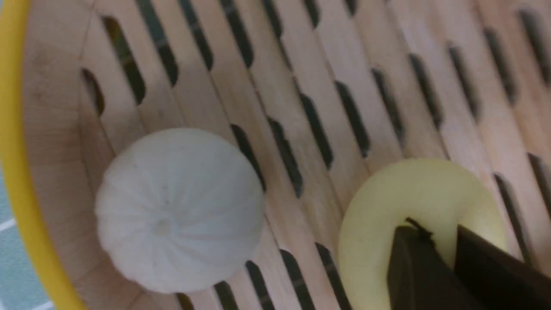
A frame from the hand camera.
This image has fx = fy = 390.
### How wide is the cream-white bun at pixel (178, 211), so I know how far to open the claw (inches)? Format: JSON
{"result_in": 2.0}

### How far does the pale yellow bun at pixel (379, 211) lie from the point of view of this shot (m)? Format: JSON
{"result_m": 0.112}

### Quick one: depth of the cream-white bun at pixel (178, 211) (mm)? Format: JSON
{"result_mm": 110}

